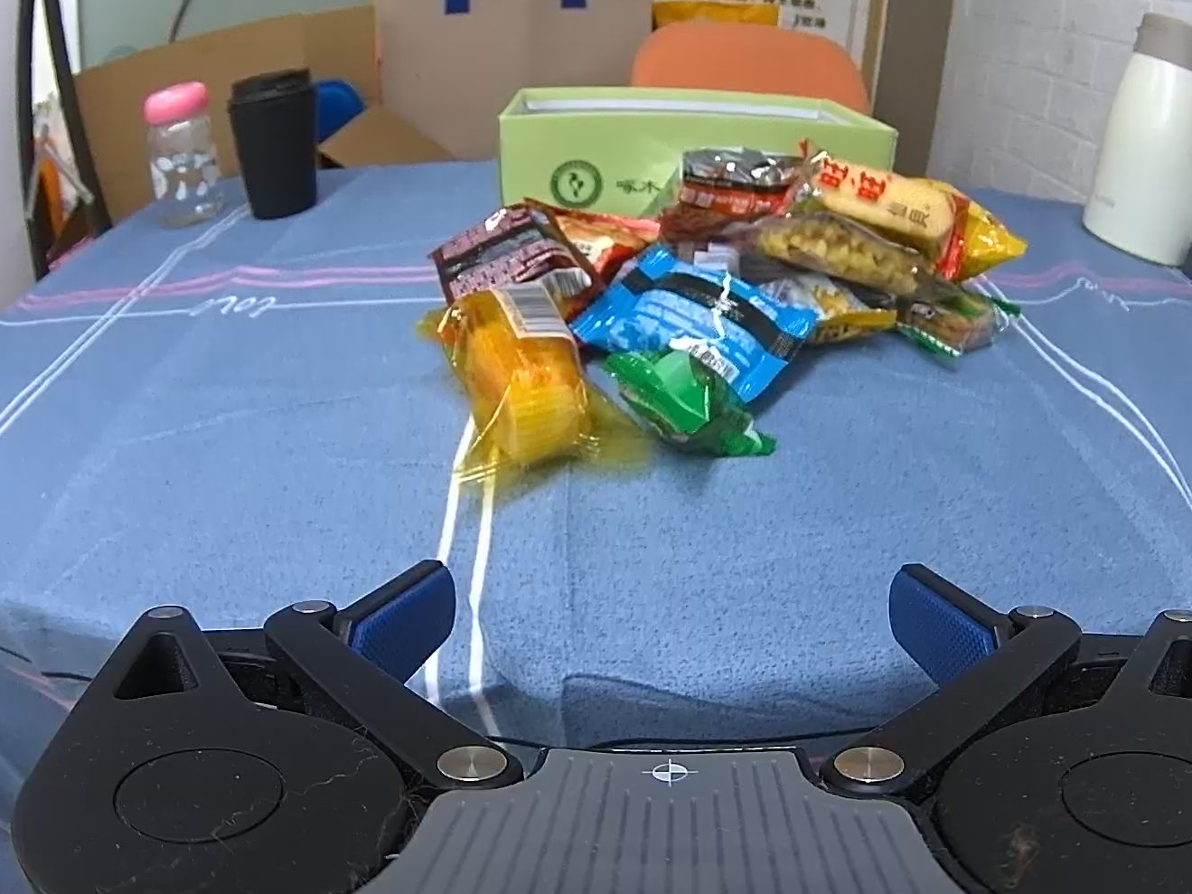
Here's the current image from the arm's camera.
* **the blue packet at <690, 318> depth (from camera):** 310 millimetres
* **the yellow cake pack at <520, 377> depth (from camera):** 247 millimetres
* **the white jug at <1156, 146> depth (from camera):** 512 millimetres
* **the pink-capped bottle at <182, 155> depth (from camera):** 463 millimetres
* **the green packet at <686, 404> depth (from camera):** 249 millimetres
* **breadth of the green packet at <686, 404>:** 33 millimetres
